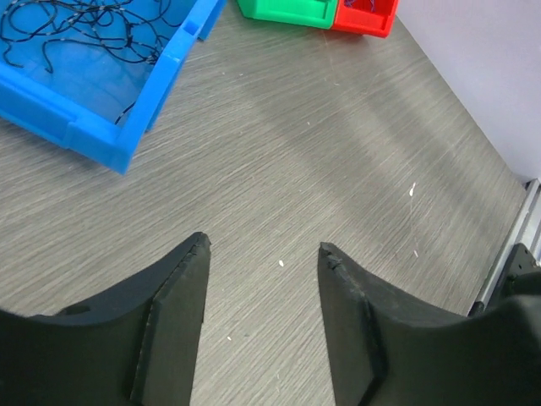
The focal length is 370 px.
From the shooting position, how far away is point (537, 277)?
0.449 metres

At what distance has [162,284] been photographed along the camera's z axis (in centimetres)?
9.3

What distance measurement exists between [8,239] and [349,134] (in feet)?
1.170

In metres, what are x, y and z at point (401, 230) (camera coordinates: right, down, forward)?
(0.153, 0.032, 0.425)

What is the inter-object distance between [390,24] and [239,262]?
429mm

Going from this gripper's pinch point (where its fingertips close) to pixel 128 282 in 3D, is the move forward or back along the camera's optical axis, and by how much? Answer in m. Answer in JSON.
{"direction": "back", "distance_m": 0.054}

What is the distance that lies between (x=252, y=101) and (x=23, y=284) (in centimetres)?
26.2

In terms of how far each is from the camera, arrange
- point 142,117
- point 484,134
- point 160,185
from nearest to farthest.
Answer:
point 142,117
point 160,185
point 484,134

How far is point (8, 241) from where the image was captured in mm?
228

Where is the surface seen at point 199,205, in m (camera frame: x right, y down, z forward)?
(-0.060, 0.002, 0.306)

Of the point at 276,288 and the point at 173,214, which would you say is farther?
the point at 276,288

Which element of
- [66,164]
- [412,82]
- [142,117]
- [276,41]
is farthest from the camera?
[412,82]

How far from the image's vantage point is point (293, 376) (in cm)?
28.8

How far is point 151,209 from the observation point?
0.929 feet

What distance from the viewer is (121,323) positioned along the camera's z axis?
61mm

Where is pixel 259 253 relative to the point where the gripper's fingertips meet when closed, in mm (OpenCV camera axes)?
(-6, 25, 168)

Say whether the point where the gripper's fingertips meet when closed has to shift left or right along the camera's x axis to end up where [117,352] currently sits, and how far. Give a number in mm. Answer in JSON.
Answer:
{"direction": "left", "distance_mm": 21}

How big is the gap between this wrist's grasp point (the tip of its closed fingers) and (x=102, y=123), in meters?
0.148

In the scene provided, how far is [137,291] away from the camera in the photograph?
8.8 centimetres

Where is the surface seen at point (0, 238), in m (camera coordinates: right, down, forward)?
(-0.169, 0.022, 0.226)

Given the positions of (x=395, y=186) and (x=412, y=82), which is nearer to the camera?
(x=395, y=186)

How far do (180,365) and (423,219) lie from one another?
1.363 feet

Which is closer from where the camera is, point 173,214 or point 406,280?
point 173,214

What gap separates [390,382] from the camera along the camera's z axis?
6.2cm

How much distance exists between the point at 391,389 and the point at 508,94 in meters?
0.742

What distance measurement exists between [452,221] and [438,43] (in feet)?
1.238

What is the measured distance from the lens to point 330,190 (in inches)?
15.38
